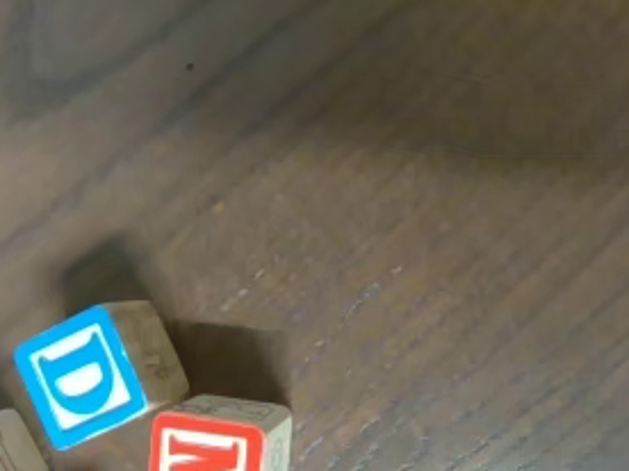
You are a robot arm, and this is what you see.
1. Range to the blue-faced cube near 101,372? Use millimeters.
Approximately 192 millimeters
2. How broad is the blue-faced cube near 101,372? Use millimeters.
Approximately 39 millimeters
